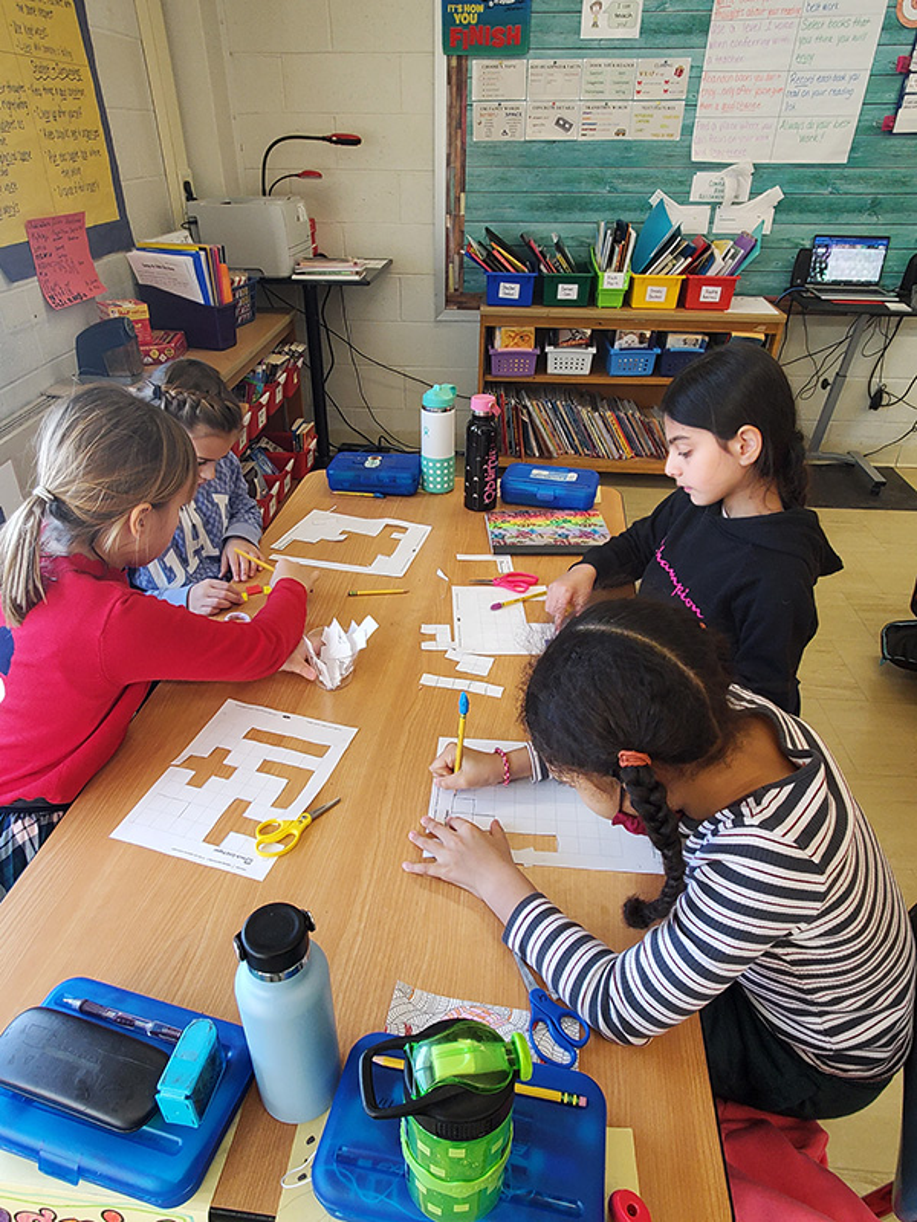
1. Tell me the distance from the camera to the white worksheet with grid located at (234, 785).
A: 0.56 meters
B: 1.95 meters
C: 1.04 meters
C
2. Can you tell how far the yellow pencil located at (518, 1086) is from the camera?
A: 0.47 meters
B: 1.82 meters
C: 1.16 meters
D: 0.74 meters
D
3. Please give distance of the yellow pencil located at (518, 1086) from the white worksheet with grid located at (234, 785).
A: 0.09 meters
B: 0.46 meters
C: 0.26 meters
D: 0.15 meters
B
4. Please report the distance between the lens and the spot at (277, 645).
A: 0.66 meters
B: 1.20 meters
B
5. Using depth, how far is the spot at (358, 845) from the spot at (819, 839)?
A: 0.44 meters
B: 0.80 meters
A
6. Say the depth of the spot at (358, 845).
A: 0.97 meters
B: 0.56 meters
A
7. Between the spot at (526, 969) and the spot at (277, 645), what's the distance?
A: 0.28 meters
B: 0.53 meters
B
